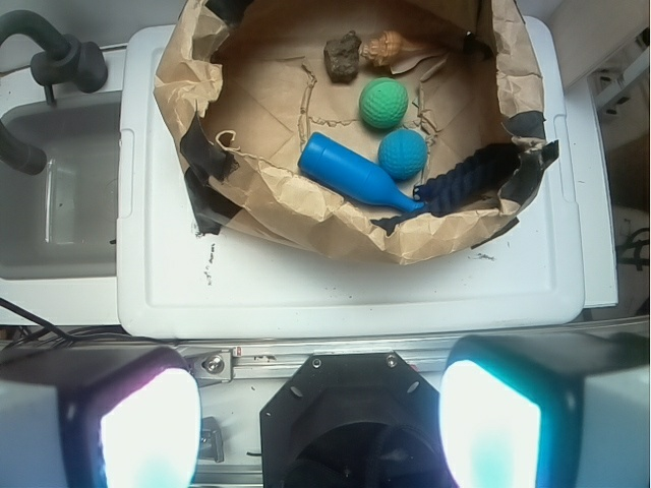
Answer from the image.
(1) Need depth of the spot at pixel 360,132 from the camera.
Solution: 29.0 cm
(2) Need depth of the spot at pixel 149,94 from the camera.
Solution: 29.1 cm
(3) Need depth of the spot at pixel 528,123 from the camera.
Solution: 18.5 cm
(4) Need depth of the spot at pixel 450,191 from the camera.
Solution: 26.4 cm
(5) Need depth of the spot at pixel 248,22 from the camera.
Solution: 27.9 cm
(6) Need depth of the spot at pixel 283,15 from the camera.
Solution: 27.9 cm
